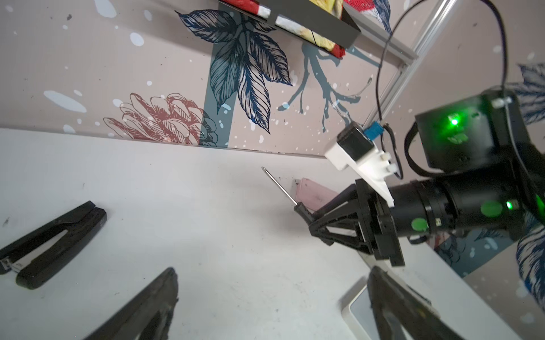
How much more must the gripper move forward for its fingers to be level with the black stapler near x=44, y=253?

9.7 cm

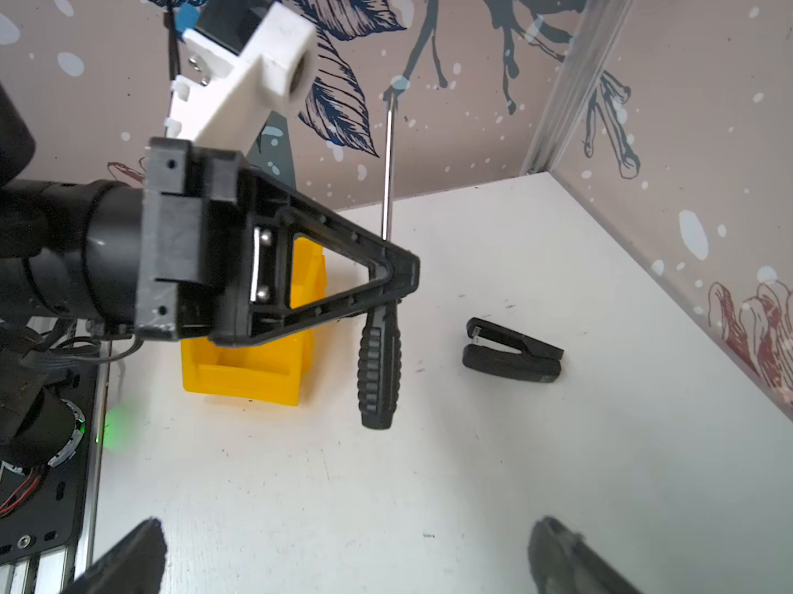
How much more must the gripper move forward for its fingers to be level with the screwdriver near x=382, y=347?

8.5 cm

